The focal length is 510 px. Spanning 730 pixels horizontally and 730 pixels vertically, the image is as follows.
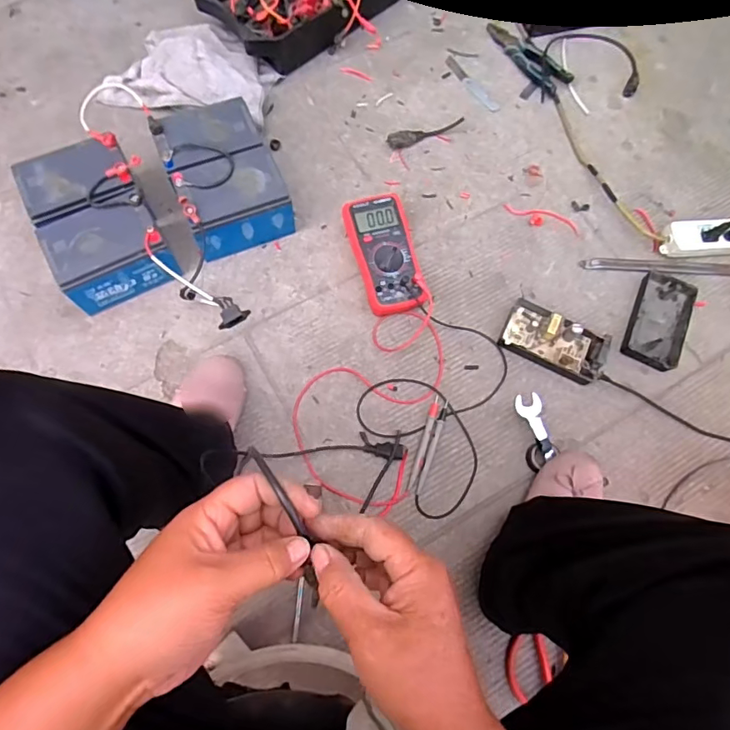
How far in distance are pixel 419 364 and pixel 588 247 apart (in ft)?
1.173

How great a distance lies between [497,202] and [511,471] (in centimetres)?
45.1

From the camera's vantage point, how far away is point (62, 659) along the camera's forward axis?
241 mm

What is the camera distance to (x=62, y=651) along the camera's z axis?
24.4cm

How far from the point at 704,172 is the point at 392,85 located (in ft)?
1.906

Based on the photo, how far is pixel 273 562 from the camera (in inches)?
10.99

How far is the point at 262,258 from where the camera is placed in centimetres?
80.6

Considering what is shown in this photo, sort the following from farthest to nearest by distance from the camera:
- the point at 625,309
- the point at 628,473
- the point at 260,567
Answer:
the point at 625,309, the point at 628,473, the point at 260,567

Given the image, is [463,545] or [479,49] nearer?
[463,545]

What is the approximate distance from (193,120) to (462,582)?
2.497 feet

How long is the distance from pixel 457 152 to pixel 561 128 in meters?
0.202

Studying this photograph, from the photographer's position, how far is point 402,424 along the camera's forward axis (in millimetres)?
729

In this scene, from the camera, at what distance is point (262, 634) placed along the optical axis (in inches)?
24.78

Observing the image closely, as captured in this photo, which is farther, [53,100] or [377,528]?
[53,100]

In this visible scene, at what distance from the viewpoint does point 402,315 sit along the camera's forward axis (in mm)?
780

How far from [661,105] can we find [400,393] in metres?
0.767

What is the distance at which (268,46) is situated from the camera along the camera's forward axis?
0.856 m

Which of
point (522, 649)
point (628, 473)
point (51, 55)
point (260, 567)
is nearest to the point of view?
point (260, 567)

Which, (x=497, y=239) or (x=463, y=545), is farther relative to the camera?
(x=497, y=239)

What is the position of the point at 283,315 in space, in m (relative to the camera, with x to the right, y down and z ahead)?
(-0.125, -0.077, 0.781)

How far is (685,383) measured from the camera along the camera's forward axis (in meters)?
0.775

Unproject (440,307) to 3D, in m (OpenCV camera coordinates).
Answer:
(0.119, -0.090, 0.800)

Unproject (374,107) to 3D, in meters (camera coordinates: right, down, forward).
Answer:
(0.017, -0.462, 0.910)
